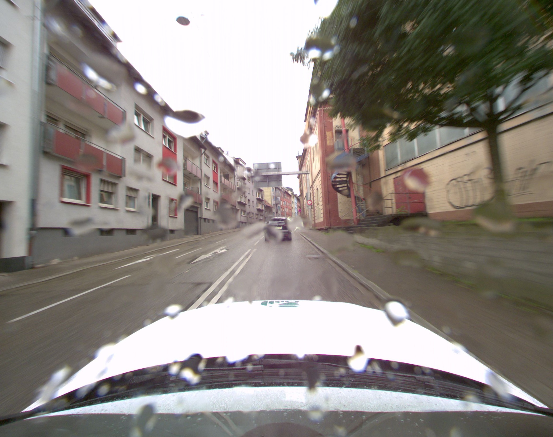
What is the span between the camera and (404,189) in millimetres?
14836

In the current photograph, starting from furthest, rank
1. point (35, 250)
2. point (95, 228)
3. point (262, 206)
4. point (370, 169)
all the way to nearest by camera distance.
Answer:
1. point (262, 206)
2. point (370, 169)
3. point (95, 228)
4. point (35, 250)

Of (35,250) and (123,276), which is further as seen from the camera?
(35,250)

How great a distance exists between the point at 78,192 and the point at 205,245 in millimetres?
7079

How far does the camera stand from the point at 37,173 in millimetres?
8610

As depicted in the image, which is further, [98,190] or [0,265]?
[98,190]

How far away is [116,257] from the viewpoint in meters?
11.1

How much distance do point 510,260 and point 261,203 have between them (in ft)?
202

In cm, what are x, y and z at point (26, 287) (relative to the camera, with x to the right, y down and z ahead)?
(-688, 187, 647)

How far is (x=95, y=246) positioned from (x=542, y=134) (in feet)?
62.3

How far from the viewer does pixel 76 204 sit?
33.8 ft

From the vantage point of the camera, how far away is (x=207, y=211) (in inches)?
1124

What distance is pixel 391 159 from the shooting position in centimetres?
1612

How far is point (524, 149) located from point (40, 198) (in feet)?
59.7

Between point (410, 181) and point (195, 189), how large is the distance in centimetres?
2086

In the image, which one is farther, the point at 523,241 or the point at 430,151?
the point at 430,151

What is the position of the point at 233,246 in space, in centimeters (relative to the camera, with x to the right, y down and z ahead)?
(-248, 158, 1340)

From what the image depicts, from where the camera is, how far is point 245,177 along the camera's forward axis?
4978cm

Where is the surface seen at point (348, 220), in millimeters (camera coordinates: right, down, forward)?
(6062, 115, 19549)

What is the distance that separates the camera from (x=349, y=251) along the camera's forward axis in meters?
9.69

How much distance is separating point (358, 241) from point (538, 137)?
7.34m

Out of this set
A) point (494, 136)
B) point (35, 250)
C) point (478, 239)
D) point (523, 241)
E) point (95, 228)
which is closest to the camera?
point (523, 241)

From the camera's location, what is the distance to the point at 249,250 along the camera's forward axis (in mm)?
11517
